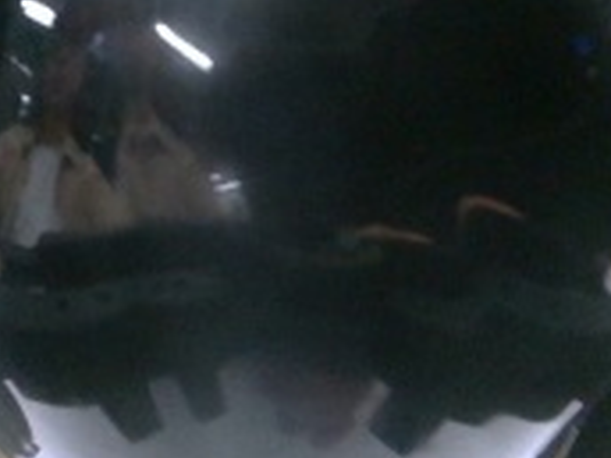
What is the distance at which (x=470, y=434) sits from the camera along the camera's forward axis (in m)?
0.07

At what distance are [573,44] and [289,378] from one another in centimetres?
2.9

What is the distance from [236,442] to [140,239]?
19 millimetres

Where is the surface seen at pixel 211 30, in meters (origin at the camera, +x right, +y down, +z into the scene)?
(-0.006, -0.012, 0.047)

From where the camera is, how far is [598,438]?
0.09 metres

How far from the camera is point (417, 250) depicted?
5.3 centimetres

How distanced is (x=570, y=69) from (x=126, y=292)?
33 mm

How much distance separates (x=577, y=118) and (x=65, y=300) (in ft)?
0.12

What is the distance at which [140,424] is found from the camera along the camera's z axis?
0.06 metres

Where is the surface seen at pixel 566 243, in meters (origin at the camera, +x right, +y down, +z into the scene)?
(0.018, 0.001, 0.058)

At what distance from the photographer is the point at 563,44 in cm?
5.2

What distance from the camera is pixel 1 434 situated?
6.7cm

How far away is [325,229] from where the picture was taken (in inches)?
2.01

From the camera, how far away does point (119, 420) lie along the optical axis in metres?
0.06

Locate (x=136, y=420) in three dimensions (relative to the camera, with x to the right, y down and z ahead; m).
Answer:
(-0.013, 0.015, 0.059)

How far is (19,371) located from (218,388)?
1.7cm

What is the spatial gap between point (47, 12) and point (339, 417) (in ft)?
0.12

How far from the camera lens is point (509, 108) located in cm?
5.2
